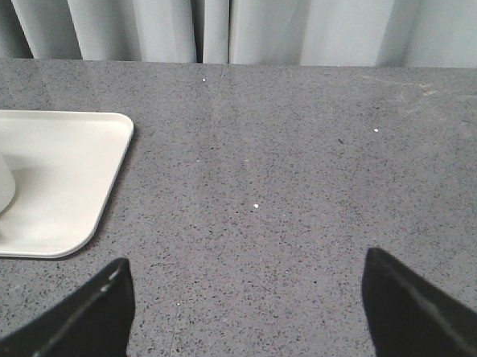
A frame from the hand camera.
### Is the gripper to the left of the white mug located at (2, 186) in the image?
no

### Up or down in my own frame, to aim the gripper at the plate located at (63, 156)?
For pointing at the plate located at (63, 156), the required vertical shift in the end effector's frame is down.

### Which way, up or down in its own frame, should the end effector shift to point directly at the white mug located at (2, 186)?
In the gripper's own frame, the vertical direction toward the white mug located at (2, 186) is down.

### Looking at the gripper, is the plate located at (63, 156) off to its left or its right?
To grasp the plate located at (63, 156), the jaws have to slide left.

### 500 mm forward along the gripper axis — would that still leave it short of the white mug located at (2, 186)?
no

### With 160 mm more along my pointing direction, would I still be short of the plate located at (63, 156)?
yes

